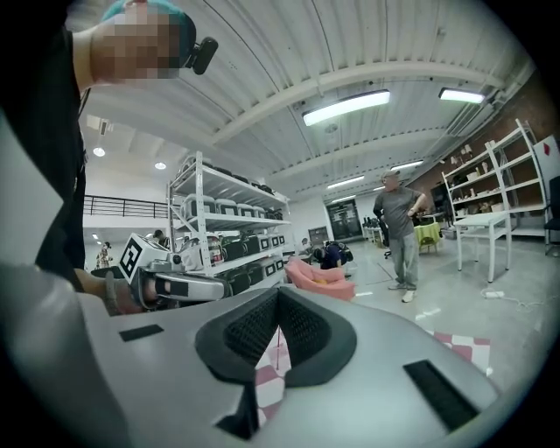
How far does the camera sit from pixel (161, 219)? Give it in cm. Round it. 533 cm
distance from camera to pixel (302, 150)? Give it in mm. 2751 mm
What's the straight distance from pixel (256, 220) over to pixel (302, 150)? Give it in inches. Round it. 83 in
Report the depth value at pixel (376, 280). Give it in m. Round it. 2.10 m
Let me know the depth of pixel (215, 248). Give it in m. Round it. 1.08 m
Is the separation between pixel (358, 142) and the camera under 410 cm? yes
